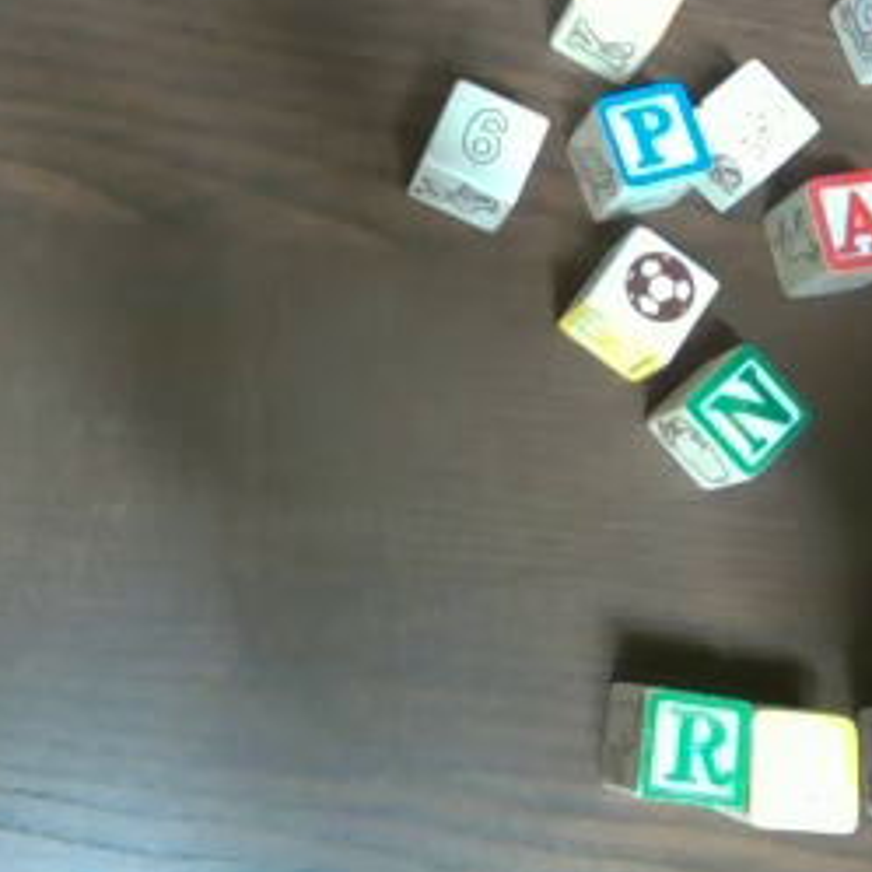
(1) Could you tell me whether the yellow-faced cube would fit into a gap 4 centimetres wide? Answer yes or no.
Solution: yes
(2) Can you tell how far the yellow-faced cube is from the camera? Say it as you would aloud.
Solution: thirty centimetres
